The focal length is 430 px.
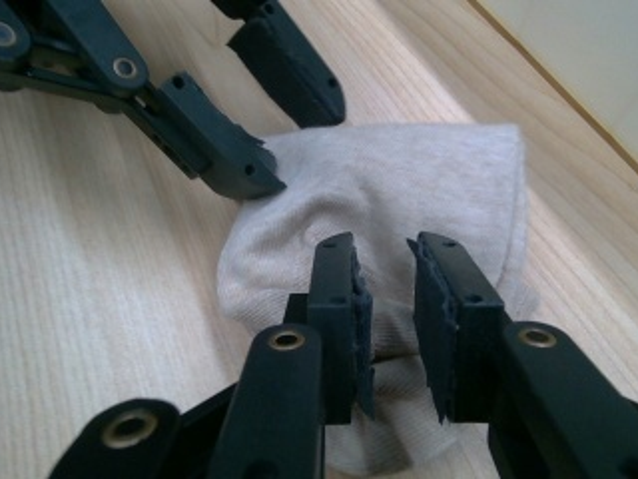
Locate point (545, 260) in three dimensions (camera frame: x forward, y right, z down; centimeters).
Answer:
(13.5, 7.3, 0.7)

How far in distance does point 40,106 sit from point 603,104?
8.25 inches

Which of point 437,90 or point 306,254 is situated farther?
point 437,90

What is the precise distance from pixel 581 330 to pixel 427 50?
0.419 ft

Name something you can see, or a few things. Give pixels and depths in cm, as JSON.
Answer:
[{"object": "sock", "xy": [407, 188], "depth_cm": 9.5}]

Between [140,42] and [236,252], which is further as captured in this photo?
[140,42]

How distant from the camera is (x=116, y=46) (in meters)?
0.108

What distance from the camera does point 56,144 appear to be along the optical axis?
0.160m

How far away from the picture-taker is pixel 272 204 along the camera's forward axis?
0.357ft

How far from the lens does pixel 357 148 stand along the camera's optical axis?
10.6 cm

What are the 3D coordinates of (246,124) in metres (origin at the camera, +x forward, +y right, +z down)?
(0.164, -0.027, -0.043)

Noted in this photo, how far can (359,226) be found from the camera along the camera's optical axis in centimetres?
9.8

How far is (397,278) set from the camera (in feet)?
0.318

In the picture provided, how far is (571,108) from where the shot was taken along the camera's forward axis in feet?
0.546

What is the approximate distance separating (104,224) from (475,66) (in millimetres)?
155

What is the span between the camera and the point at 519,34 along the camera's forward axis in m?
0.177

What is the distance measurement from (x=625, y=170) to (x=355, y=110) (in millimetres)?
103

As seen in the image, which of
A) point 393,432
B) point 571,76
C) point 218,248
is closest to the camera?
point 393,432
